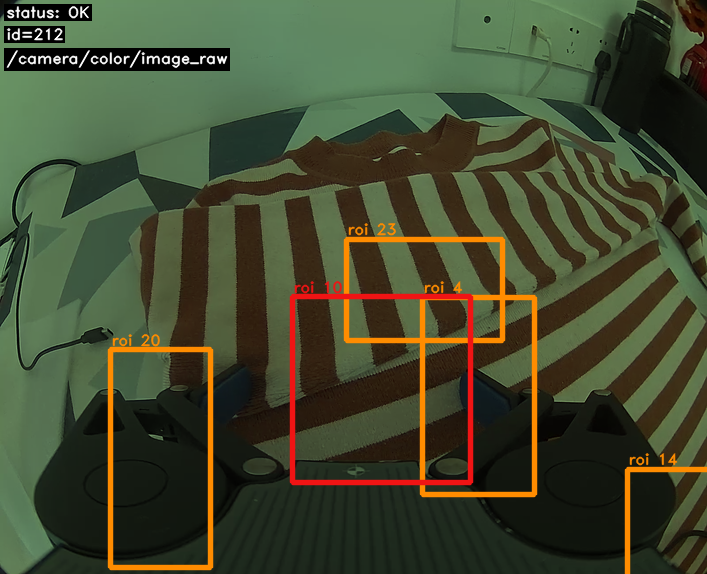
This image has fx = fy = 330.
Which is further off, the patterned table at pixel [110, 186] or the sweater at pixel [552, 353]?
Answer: the patterned table
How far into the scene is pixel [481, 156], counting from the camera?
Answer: 9.9 inches
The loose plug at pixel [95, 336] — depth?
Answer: 6.2 inches
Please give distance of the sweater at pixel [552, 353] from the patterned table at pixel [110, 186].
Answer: 15.7 inches
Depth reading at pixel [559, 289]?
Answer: 7.0 inches
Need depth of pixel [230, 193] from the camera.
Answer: 8.4 inches
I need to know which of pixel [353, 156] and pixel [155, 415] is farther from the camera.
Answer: pixel [353, 156]
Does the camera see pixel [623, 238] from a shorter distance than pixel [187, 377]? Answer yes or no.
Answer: no
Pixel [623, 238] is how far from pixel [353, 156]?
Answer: 8.8 inches
